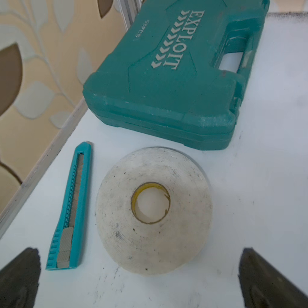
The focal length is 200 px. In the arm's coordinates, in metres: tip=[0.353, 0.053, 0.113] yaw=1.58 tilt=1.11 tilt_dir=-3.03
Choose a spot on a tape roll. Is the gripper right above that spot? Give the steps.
Tape roll: at (152, 211)
Going straight down, the gripper lands at: (162, 278)
Gap right in the picture ≈ -0.006 m
Gap up in the picture ≈ 0.055 m
Picture right, in the arm's axes = (cos(yaw), sin(yaw)) = (cos(1.58), sin(1.58)) = (-0.009, 1.000)
Picture up, in the arm's axes = (-sin(yaw), cos(yaw)) = (-1.000, -0.009)
Move = gap right × picture right + gap up × picture up = -0.006 × (-0.009, 1.000) + 0.055 × (-1.000, -0.009) = (-0.055, -0.006) m
Target = tip + move = (0.353, 0.053) + (-0.055, -0.006) = (0.298, 0.047) m
Distance to move = √((-0.055)² + (-0.006)²) = 0.055 m
Lined up (within 0.02 m)? 0.055 ≥ 0.02, so no
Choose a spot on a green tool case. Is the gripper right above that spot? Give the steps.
Green tool case: at (170, 68)
Going straight down, the gripper lands at: (162, 278)
Gap right in the picture ≈ 0.030 m
Gap up in the picture ≈ 0.194 m
Picture right, in the arm's axes = (cos(yaw), sin(yaw)) = (cos(1.58), sin(1.58)) = (-0.009, 1.000)
Picture up, in the arm's axes = (-sin(yaw), cos(yaw)) = (-1.000, -0.009)
Move = gap right × picture right + gap up × picture up = 0.030 × (-0.009, 1.000) + 0.194 × (-1.000, -0.009) = (-0.194, 0.028) m
Target = tip + move = (0.353, 0.053) + (-0.194, 0.028) = (0.159, 0.081) m
Distance to move = √((-0.194)² + 0.028²) = 0.196 m
Lined up (within 0.02 m)? 0.196 ≥ 0.02, so no
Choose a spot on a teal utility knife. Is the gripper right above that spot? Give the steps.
Teal utility knife: at (70, 206)
Going straight down, the gripper lands at: (162, 278)
Gap right in the picture ≈ -0.099 m
Gap up in the picture ≈ 0.067 m
Picture right, in the arm's axes = (cos(yaw), sin(yaw)) = (cos(1.58), sin(1.58)) = (-0.009, 1.000)
Picture up, in the arm's axes = (-sin(yaw), cos(yaw)) = (-1.000, -0.009)
Move = gap right × picture right + gap up × picture up = -0.099 × (-0.009, 1.000) + 0.067 × (-1.000, -0.009) = (-0.066, -0.100) m
Target = tip + move = (0.353, 0.053) + (-0.066, -0.100) = (0.287, -0.047) m
Distance to move = √((-0.066)² + (-0.100)²) = 0.120 m
Lined up (within 0.02 m)? 0.120 ≥ 0.02, so no
